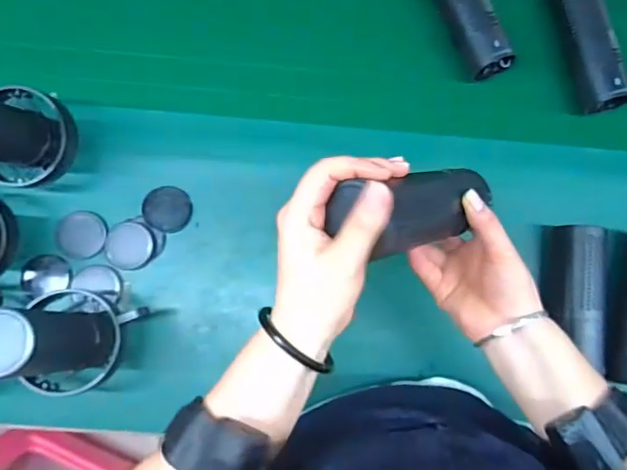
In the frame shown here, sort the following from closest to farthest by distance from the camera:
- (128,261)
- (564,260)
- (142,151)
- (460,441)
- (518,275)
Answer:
(460,441)
(518,275)
(564,260)
(128,261)
(142,151)

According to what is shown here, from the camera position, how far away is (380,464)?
282 mm

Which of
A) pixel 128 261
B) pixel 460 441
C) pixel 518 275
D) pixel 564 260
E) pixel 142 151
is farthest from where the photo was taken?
pixel 142 151

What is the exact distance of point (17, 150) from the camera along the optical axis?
0.555 metres

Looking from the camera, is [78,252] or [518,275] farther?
[78,252]

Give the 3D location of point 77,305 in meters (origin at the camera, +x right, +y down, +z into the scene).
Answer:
(-0.231, 0.070, 0.555)

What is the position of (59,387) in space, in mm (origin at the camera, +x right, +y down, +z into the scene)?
(-240, 146, 537)

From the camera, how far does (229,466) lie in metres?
0.282

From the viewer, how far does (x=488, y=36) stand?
1.829ft

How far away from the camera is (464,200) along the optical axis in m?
0.382

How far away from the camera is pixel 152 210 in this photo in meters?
0.594

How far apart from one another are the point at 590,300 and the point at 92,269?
52.7 centimetres

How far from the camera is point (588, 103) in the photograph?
0.575m

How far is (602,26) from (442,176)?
13.25 inches

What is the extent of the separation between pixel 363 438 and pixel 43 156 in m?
0.425

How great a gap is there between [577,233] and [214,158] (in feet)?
1.460

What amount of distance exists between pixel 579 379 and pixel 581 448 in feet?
0.215

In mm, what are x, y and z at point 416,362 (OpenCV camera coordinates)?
(113, 139, 564)

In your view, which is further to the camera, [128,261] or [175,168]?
[175,168]

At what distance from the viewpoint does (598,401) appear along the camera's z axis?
356mm

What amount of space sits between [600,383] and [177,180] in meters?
0.523

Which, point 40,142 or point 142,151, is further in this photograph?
point 142,151

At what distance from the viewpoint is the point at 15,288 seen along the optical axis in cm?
59.5
